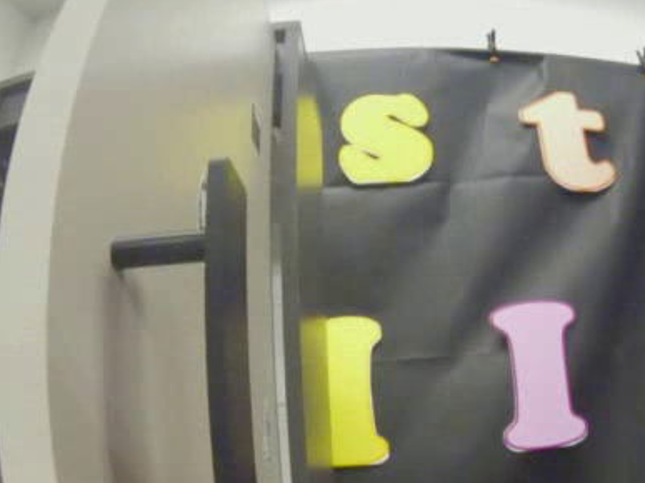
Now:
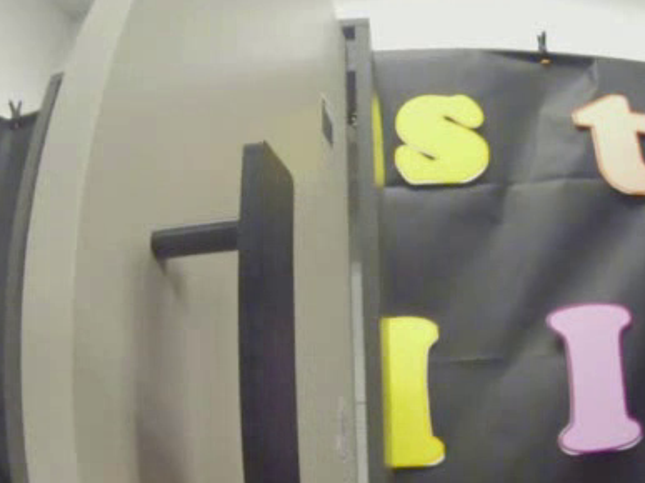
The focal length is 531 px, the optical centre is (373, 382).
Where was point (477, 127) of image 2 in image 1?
[422, 126]
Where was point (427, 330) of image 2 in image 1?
[370, 329]
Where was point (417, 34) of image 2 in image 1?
[364, 33]
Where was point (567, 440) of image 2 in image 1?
[511, 437]
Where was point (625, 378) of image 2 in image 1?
[570, 375]
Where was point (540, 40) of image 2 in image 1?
[490, 38]
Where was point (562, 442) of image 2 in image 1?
[507, 439]
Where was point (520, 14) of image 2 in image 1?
[469, 12]
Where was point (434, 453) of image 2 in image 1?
[378, 452]
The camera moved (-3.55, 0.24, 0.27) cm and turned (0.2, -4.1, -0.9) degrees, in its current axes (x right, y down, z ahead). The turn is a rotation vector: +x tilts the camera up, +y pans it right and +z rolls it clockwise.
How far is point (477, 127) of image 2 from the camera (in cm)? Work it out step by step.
Match in image 1: (422, 126)
Lens distortion: too large to triangulate
Estimated depth ≈ 96.9 cm
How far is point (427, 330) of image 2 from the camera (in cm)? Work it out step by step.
Match in image 1: (370, 329)
Lens distortion: too large to triangulate
Estimated depth ≈ 95.6 cm
